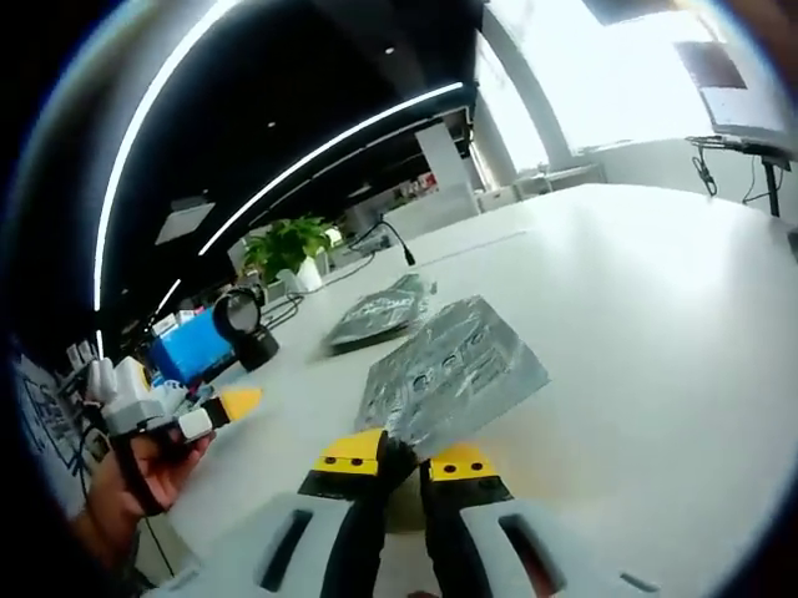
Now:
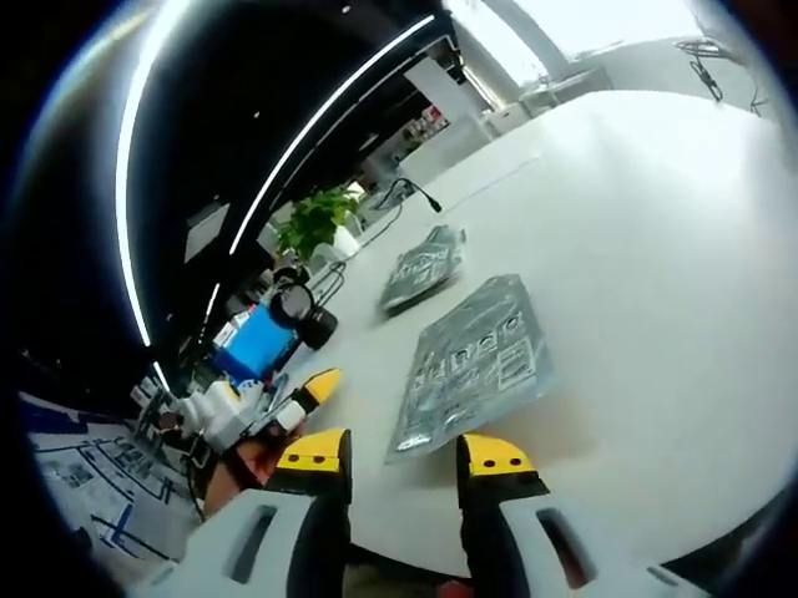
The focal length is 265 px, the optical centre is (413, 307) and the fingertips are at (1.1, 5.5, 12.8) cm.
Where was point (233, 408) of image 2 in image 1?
[137, 391]
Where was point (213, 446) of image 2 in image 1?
[108, 426]
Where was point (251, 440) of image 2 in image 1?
[146, 436]
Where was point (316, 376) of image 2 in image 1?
[233, 389]
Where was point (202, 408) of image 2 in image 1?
[107, 377]
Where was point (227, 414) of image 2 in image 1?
[130, 396]
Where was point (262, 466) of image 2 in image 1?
[155, 470]
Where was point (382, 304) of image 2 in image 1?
[330, 340]
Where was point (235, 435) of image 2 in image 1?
[131, 422]
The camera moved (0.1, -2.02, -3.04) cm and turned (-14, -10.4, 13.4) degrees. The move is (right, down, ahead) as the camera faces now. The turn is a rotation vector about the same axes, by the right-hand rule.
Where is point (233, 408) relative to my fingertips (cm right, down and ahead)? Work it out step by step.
Same point in image 1: (137, 391)
Lens distortion: too large to triangulate
Estimated depth ~ 19.5 cm
Right of the camera ~ -17.1 cm
Down from the camera ~ 9.5 cm
From the fingertips = (right, down, depth) - fingertips = (-17.1, 9.5, 19.5) - (1.1, 5.5, 12.8) = (-18.2, 4.0, 6.7) cm
Between the fingers? no
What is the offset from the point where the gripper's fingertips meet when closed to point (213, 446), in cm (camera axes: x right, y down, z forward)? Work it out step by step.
Same point in image 1: (108, 426)
Lens distortion: too large to triangulate
Estimated depth ~ 17.8 cm
Right of the camera ~ -19.8 cm
Down from the camera ~ 13.8 cm
From the fingertips = (right, down, depth) - fingertips = (-19.8, 13.8, 17.8) - (1.1, 5.5, 12.8) = (-20.9, 8.3, 5.0) cm
Between the fingers? no
